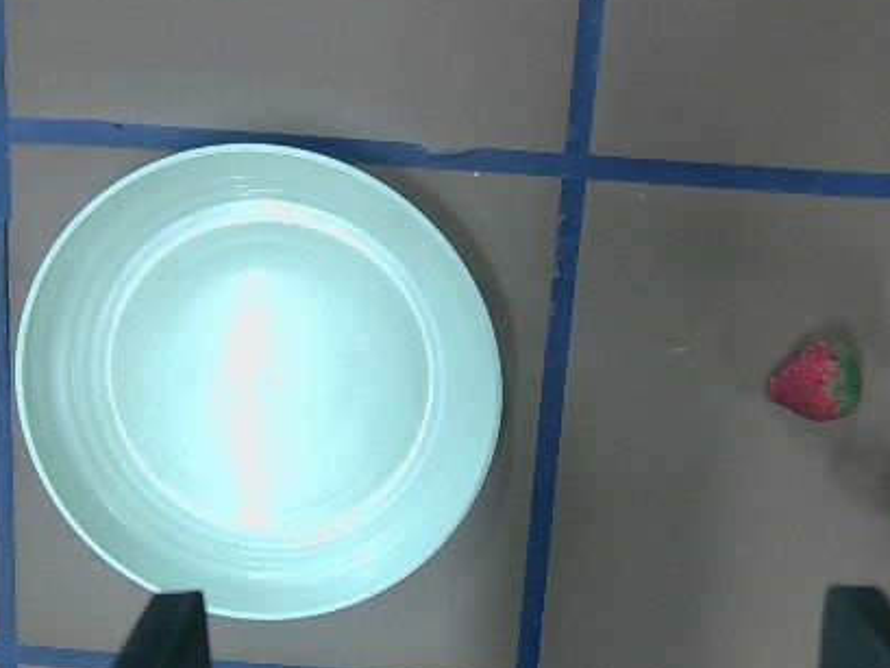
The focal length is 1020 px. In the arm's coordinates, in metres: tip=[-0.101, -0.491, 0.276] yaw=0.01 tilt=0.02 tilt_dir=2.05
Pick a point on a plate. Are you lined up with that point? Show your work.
Plate: pixel (260, 388)
Where the gripper would land: (488, 340)
Gap right in the picture ≈ -0.096 m
Gap up in the picture ≈ -0.022 m
Picture right, in the arm's axes = (cos(yaw), sin(yaw)) = (cos(0.01), sin(0.01)) = (1.000, 0.010)
Picture up, in the arm's axes = (-sin(yaw), cos(yaw)) = (-0.010, 1.000)
Move = gap right × picture right + gap up × picture up = -0.096 × (1.000, 0.010) + (-0.022) × (-0.010, 1.000) = (-0.096, -0.023) m
Target = tip + move = (-0.101, -0.491) + (-0.096, -0.023) = (-0.197, -0.514) m
Distance to move = √((-0.096)² + (-0.023)²) = 0.099 m
Lined up (within 0.02 m)? 0.099 ≥ 0.02, so no
